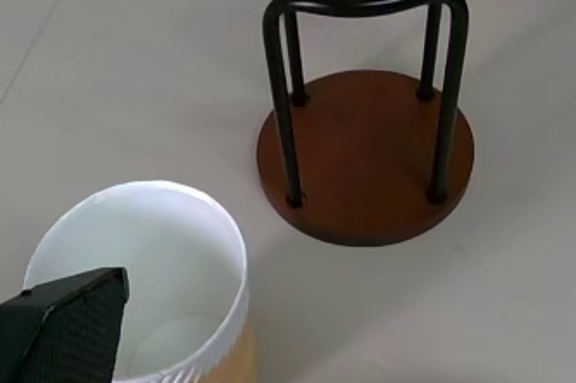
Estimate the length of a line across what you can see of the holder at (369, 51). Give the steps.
Real size ≈ 6.8 cm
Edges: (266, 51), (464, 51)
Size in the image = 464 - 266 = 198 px
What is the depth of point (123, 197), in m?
0.235
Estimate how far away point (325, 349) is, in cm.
28.7
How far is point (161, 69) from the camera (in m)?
0.375
